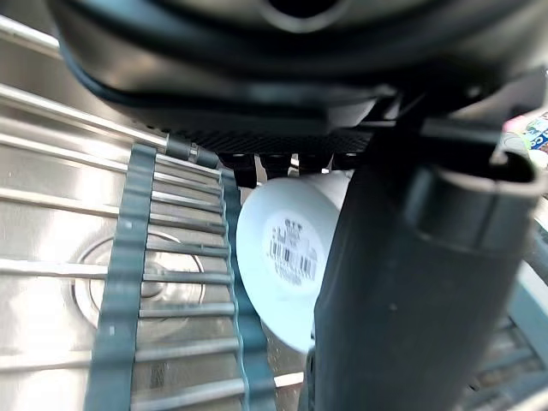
Input: Which would the camera see as farther away: the surface at (293,196) or the surface at (56,58)?
Output: the surface at (56,58)
Input: Depth reading at the surface at (414,22)?
Output: approx. 3.7 centimetres
Input: Estimate the camera's range to the surface at (336,33).
Output: approx. 3.9 centimetres
Input: Estimate depth: the surface at (328,396).
Output: approx. 6.7 centimetres
